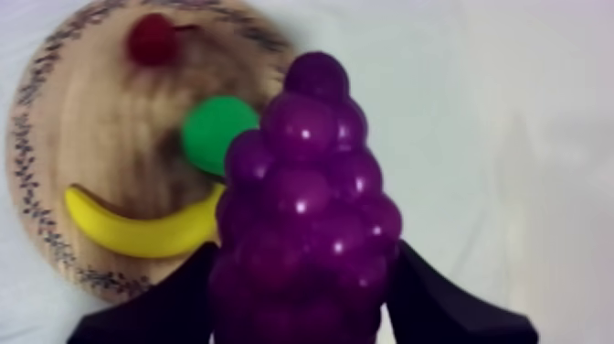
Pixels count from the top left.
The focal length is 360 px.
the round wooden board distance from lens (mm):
264
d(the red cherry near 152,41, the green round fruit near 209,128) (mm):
88
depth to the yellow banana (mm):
280
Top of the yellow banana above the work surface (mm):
32
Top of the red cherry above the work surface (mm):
40
